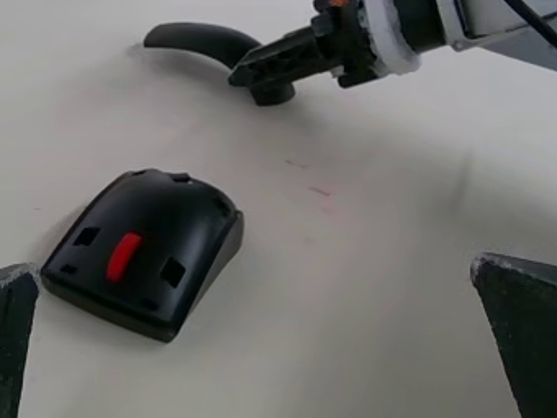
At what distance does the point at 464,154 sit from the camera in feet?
1.504

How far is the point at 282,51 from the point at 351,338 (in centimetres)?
22.9

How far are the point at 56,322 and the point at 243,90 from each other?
27.3 centimetres

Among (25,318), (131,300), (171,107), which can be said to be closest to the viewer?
(25,318)

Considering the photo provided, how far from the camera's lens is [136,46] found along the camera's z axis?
19.07 inches

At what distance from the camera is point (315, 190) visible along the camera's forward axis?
35.8cm

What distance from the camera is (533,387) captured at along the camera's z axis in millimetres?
91

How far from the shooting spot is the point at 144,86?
16.69 inches

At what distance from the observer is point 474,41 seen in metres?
0.398

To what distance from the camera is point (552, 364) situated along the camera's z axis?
0.086 metres

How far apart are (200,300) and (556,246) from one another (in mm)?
219

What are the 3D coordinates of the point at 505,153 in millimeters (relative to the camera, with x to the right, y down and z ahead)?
(160, -39, 481)

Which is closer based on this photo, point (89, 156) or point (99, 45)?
point (89, 156)

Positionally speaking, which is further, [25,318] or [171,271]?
[171,271]

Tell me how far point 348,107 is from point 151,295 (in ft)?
0.964

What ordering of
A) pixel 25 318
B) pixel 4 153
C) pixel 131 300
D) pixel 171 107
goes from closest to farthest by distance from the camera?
pixel 25 318 → pixel 131 300 → pixel 4 153 → pixel 171 107

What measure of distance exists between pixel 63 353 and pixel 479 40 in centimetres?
30.5

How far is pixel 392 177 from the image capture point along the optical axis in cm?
39.7

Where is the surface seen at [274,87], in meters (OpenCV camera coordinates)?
(-0.004, -0.082, 0.442)

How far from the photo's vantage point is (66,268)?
227 mm

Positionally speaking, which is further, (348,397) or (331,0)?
(331,0)

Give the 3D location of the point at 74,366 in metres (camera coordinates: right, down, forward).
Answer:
(-0.067, 0.052, 0.206)

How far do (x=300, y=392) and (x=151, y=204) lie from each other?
91 millimetres
